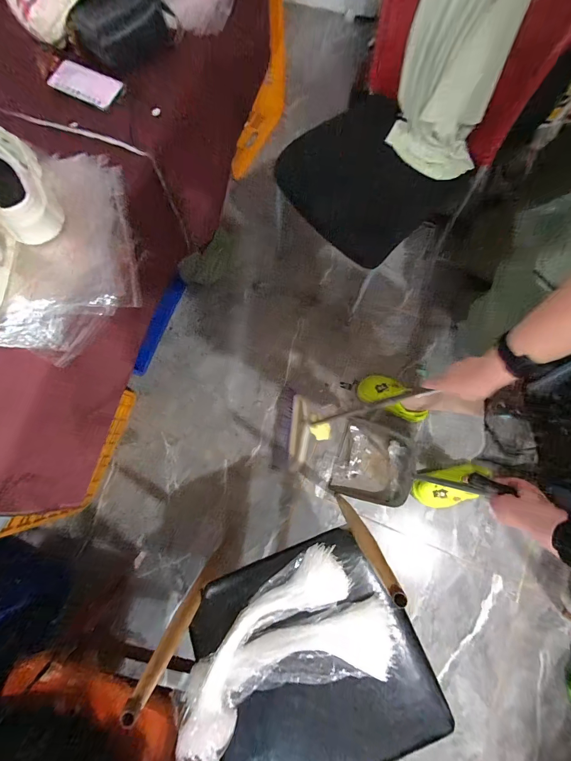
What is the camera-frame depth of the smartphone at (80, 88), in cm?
64.0
